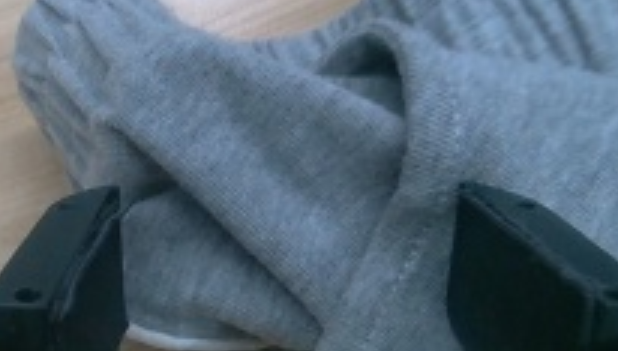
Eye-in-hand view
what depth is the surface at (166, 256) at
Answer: about 0.106 meters
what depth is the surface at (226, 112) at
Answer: about 0.104 meters
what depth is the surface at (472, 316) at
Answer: about 0.094 meters
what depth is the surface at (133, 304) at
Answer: about 0.108 meters
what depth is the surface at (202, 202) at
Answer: about 0.103 meters
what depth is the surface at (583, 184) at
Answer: about 0.105 meters
